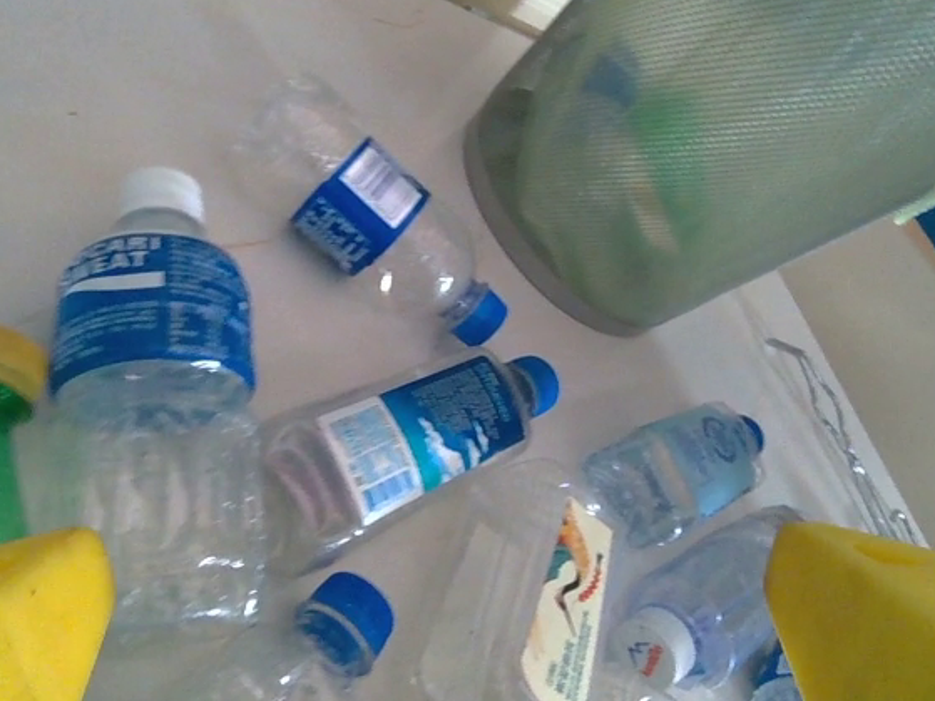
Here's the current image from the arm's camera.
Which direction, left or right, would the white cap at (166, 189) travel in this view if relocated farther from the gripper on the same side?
Left
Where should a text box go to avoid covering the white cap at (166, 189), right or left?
Right
